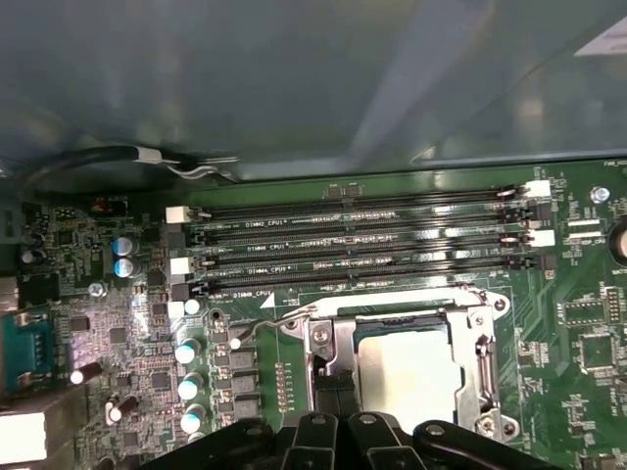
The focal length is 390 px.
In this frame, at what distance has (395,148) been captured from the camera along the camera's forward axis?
0.141 meters

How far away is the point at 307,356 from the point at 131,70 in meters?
0.128

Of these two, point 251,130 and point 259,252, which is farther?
point 259,252

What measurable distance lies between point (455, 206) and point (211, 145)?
108 millimetres

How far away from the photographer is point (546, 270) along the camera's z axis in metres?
0.177

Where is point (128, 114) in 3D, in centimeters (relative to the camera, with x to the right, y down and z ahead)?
(-4.5, -3.1, 9.5)

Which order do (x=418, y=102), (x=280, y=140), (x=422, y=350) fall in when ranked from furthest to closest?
(x=422, y=350)
(x=280, y=140)
(x=418, y=102)

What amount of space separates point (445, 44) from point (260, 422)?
10.1 centimetres

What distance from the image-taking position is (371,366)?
16.5cm

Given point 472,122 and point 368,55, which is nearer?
point 368,55

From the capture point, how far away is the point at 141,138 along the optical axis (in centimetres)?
11.5

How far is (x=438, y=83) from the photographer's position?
0.086m

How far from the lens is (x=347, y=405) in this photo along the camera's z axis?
0.128 m

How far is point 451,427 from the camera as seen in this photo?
107 millimetres

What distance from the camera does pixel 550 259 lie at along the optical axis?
158mm

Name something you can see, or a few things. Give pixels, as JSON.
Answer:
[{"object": "bent wire lever", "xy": [247, 334]}]

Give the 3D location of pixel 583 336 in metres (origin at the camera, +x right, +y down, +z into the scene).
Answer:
(0.125, 0.045, 0.177)
